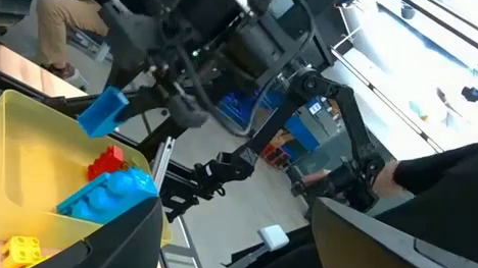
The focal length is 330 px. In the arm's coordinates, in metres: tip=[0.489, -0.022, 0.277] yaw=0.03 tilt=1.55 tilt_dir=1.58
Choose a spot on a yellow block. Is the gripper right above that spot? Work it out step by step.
Yellow block: at (21, 251)
Spot straight below the gripper: below the picture
Gap right in the picture ≈ -0.035 m
Gap up in the picture ≈ 0.182 m
Picture right, in the arm's axes = (cos(yaw), sin(yaw)) = (cos(0.03), sin(0.03)) = (1.000, 0.030)
Picture up, in the arm's axes = (-sin(yaw), cos(yaw)) = (-0.030, 1.000)
Move = gap right × picture right + gap up × picture up = -0.035 × (1.000, 0.030) + 0.182 × (-0.030, 1.000) = (-0.040, 0.181) m
New position = tip + move = (0.489, -0.022) + (-0.040, 0.181) = (0.449, 0.159) m
Length of the move = √((-0.040)² + 0.181²) = 0.185 m
Lined up (within 0.02 m)? 0.185 ≥ 0.02, so no
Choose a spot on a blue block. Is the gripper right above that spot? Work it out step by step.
Blue block: at (97, 119)
Spot straight below the gripper: below the picture
Gap right in the picture ≈ -0.073 m
Gap up in the picture ≈ 0.310 m
Picture right, in the arm's axes = (cos(yaw), sin(yaw)) = (cos(0.03), sin(0.03)) = (1.000, 0.030)
Picture up, in the arm's axes = (-sin(yaw), cos(yaw)) = (-0.030, 1.000)
Move = gap right × picture right + gap up × picture up = -0.073 × (1.000, 0.030) + 0.310 × (-0.030, 1.000) = (-0.082, 0.308) m
New position = tip + move = (0.489, -0.022) + (-0.082, 0.308) = (0.407, 0.286) m
Length of the move = √((-0.082)² + 0.308²) = 0.319 m
Lined up (within 0.02 m)? 0.319 ≥ 0.02, so no
